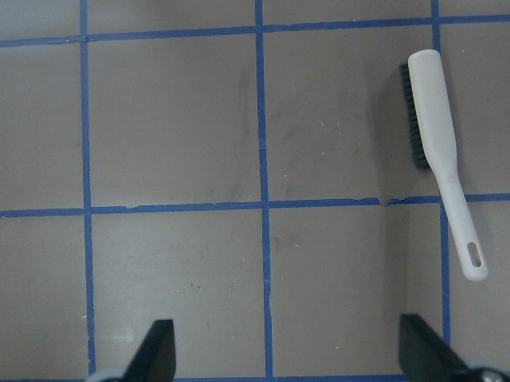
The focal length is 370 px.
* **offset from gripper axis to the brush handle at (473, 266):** right by 22.3 cm / down by 4.8 cm
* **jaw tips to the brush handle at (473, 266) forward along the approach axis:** 24.0 cm
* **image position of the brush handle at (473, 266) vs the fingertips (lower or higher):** higher
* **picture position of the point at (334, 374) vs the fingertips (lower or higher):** lower
